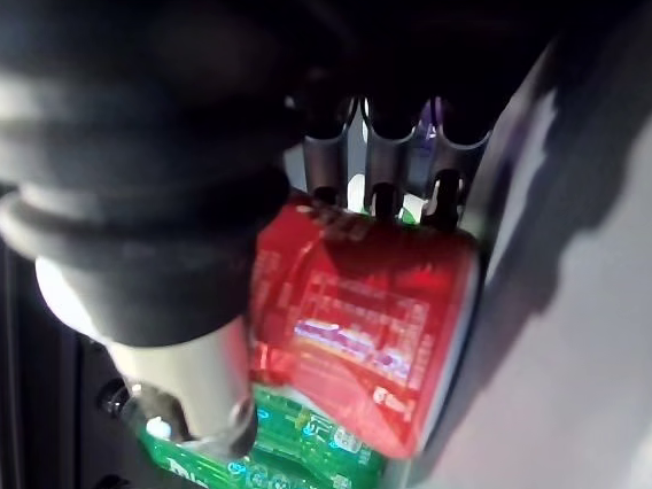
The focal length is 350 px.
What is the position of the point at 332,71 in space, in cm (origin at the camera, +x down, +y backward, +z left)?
(-3.5, -7.4, -0.1)

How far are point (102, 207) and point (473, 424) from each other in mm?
82

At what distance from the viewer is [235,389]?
8.4 cm

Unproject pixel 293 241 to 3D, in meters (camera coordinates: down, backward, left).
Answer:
(-0.001, -0.100, 0.009)

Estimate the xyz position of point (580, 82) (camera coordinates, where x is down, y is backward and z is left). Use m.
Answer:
(-0.033, -0.072, -0.051)

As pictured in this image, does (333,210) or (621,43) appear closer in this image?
(621,43)

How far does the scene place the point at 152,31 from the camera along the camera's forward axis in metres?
0.043

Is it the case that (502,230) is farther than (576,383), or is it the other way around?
(502,230)

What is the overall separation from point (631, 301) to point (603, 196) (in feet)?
0.061

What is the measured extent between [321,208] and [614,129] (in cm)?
7.0

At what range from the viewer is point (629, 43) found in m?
0.056

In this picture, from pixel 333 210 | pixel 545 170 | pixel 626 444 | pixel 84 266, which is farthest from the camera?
pixel 333 210

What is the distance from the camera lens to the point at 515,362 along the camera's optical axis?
0.067 m

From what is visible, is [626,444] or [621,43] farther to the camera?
[621,43]

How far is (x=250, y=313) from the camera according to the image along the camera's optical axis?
8.7 centimetres

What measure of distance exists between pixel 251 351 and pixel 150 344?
0.102ft

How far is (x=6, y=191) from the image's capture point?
29.4 centimetres

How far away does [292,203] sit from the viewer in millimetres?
108

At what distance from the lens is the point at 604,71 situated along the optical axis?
6.3 centimetres

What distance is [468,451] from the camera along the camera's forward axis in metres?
0.075

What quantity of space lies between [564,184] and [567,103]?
0.022m

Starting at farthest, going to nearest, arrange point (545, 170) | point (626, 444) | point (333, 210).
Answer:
point (333, 210) > point (545, 170) > point (626, 444)

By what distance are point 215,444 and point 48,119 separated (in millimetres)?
81
